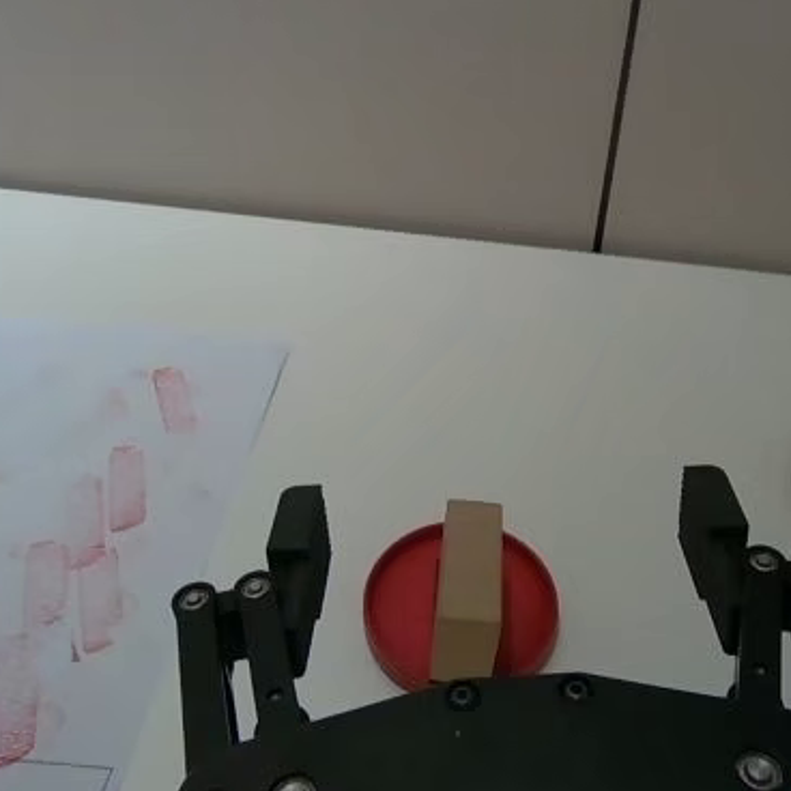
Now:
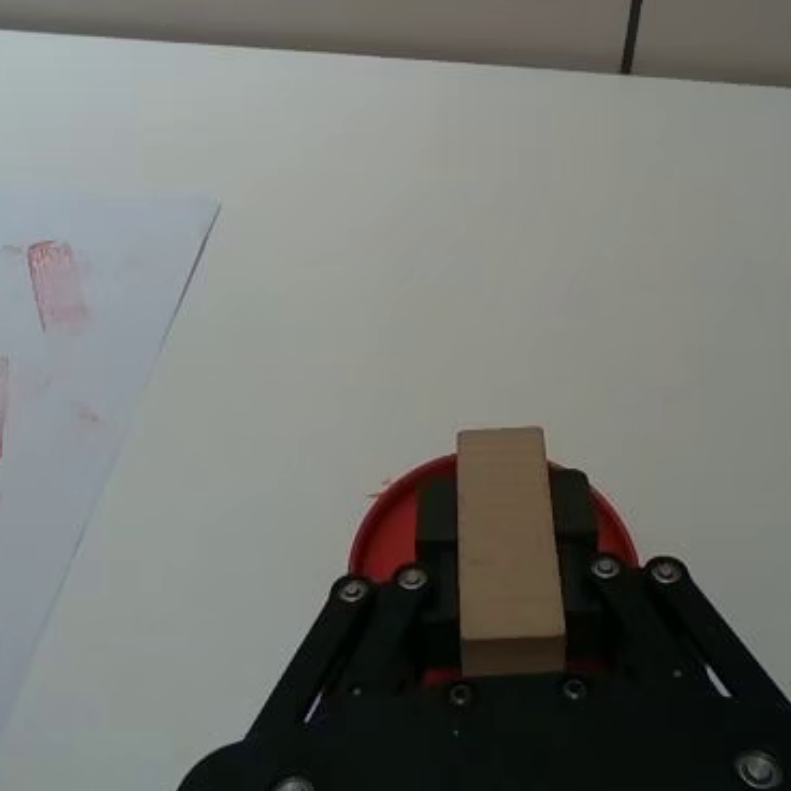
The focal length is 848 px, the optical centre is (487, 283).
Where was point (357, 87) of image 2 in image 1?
[392, 257]
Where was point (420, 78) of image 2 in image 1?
[438, 252]
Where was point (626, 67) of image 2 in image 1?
[597, 247]
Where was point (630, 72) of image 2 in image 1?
[599, 250]
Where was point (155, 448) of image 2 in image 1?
[250, 517]
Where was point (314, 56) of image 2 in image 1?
[359, 232]
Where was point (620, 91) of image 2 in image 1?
[587, 267]
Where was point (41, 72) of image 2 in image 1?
[155, 237]
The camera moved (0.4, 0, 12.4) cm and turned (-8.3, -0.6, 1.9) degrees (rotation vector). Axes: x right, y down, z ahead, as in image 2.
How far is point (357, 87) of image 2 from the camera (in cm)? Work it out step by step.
Match in image 1: (392, 257)
Lens distortion: small
Corrected for the turn = (392, 257) rotated by (8.3, 0.6, -1.9) degrees = (397, 136)
Parallax in y = 136 − 87 = 49 px
Pixels from centre = 136 − 283 = -147 px
Depth = (focal length × move down − pixels from centre × move ahead) / parallax = (848 × 0 − (-147) × 12.4) / 49 = (0 − (-1822.8)) / 49 = 1822.8 / 49 = 37.2 cm
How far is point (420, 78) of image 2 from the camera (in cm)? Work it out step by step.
Match in image 1: (438, 252)
Lens distortion: small
Corrected for the turn = (438, 252) rotated by (8.3, 0.6, -1.9) degrees = (443, 129)
Parallax in y = 129 − 78 = 51 px
Pixels from centre = 129 − 283 = -154 px
Depth = (focal length × move down − pixels from centre × move ahead) / parallax = (848 × 0 − (-154) × 12.4) / 51 = (0 − (-1909.6)) / 51 = 1909.6 / 51 = 37.4 cm
